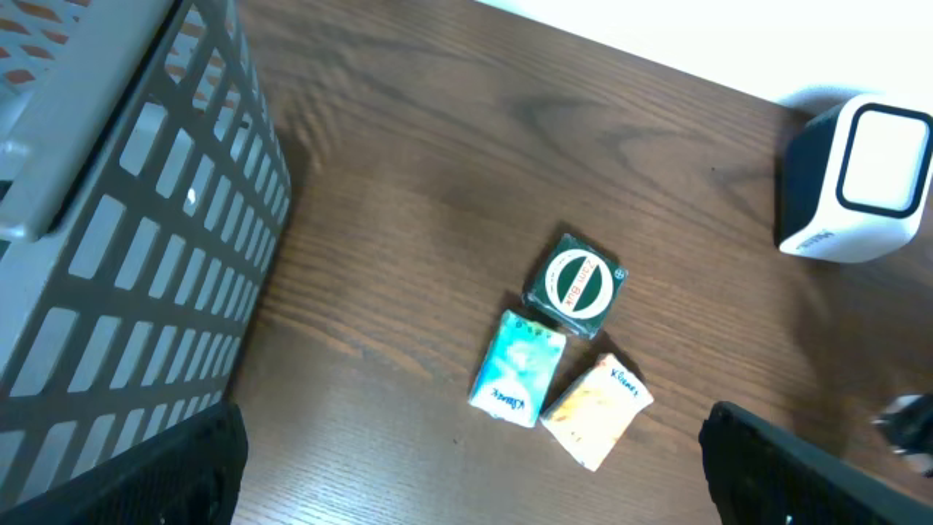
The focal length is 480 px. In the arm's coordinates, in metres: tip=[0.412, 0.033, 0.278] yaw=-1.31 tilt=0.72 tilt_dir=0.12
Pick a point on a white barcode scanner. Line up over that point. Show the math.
White barcode scanner: pixel (856, 158)
Going straight down, the gripper lands at: (421, 398)
Error right in the image ≈ 0.332 m
Error up in the image ≈ 0.187 m
Image right, in the arm's axes = (cos(yaw), sin(yaw)) = (cos(-1.31), sin(-1.31)) = (0.258, -0.966)
Image up, in the arm's axes = (-sin(yaw), cos(yaw)) = (0.966, 0.258)
Move = error right × image right + error up × image up = 0.332 × (0.258, -0.966) + 0.187 × (0.966, 0.258) = (0.266, -0.272) m
Goal = tip + move = (0.412, 0.033) + (0.266, -0.272) = (0.678, -0.239) m
Length of the move = √(0.266² + (-0.272)²) = 0.380 m
Lined up before the move (within 0.02 m)? 0.380 ≥ 0.02, so no
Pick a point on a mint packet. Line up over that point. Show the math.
Mint packet: pixel (526, 347)
Going straight down, the gripper lands at: (421, 398)
Error right in the image ≈ 0.075 m
Error up in the image ≈ 0.038 m
Image right, in the arm's axes = (cos(yaw), sin(yaw)) = (cos(-1.31), sin(-1.31)) = (0.258, -0.966)
Image up, in the arm's axes = (-sin(yaw), cos(yaw)) = (0.966, 0.258)
Move = error right × image right + error up × image up = 0.075 × (0.258, -0.966) + 0.038 × (0.966, 0.258) = (0.056, -0.063) m
Goal = tip + move = (0.412, 0.033) + (0.056, -0.063) = (0.468, -0.030) m
Length of the move = √(0.056² + (-0.063)²) = 0.084 m
Lined up before the move (within 0.02 m)? 0.084 ≥ 0.02, so no
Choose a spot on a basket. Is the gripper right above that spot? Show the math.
Basket: pixel (147, 181)
Going straight down, the gripper lands at: (421, 398)
Error right in the image ≈ -0.106 m
Error up in the image ≈ 0.077 m
Image right, in the arm's axes = (cos(yaw), sin(yaw)) = (cos(-1.31), sin(-1.31)) = (0.258, -0.966)
Image up, in the arm's axes = (-sin(yaw), cos(yaw)) = (0.966, 0.258)
Move = error right × image right + error up × image up = -0.106 × (0.258, -0.966) + 0.077 × (0.966, 0.258) = (0.047, 0.122) m
Goal = tip + move = (0.412, 0.033) + (0.047, 0.122) = (0.459, 0.155) m
Length of the move = √(0.047² + 0.122²) = 0.131 m
Lined up (within 0.02 m)? 0.131 ≥ 0.02, so no
